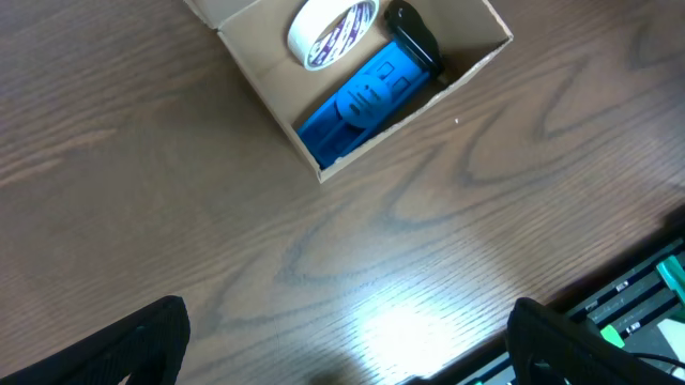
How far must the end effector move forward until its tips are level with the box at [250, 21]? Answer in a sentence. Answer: In the pointing direction, the distance still to close between the jaws and the box at [250, 21] is 24.3cm.
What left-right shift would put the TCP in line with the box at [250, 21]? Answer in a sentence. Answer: Lining my fingers up with the box at [250, 21] takes a sideways move of 7.7cm to the left.
